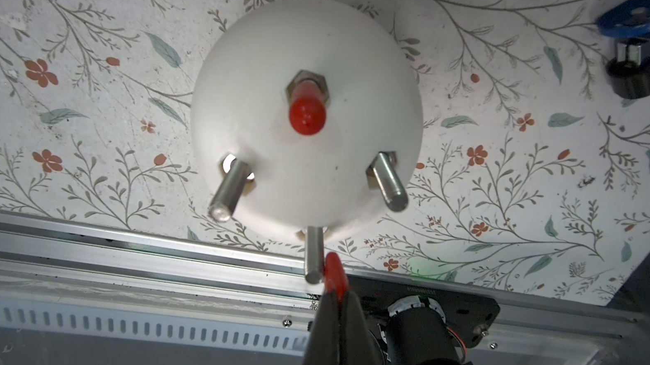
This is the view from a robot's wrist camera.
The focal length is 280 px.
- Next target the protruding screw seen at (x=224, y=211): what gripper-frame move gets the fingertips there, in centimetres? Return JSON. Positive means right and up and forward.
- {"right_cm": -3.6, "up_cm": 3.6, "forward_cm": 0.4}
